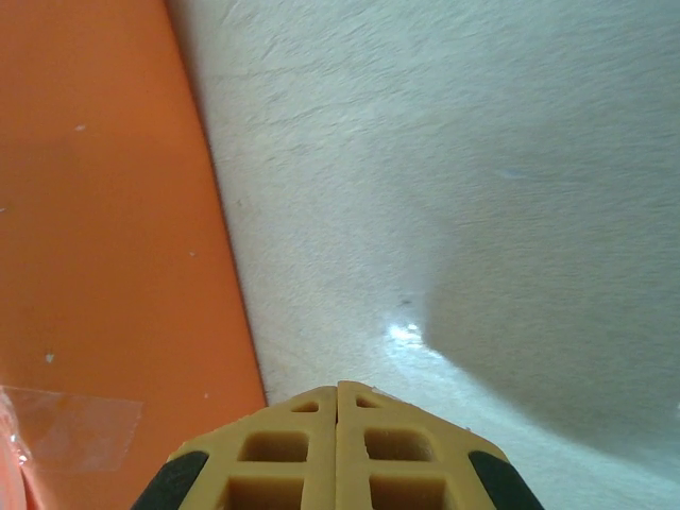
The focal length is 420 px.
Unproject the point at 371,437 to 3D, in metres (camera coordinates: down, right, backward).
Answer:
(0.032, 0.006, -0.072)

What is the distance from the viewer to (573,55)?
0.212 feet

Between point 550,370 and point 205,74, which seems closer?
point 550,370

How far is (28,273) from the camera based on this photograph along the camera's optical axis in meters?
0.09

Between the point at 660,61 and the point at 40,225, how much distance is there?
12.0cm

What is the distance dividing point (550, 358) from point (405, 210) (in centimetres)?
4.2

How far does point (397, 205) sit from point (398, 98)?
23mm

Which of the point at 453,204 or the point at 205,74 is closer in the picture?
the point at 453,204

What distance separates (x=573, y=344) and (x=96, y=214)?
11.0 centimetres

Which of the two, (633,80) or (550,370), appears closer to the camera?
(633,80)

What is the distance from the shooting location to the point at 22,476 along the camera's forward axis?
0.321 ft

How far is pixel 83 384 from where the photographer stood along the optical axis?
0.10 metres

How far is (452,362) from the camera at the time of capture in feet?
0.32

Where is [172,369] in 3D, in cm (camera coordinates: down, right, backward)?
(3.4, -4.8, -12.2)

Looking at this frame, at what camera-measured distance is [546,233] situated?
0.07 m

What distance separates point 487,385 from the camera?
9.3 centimetres

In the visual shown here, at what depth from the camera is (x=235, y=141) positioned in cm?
12.1
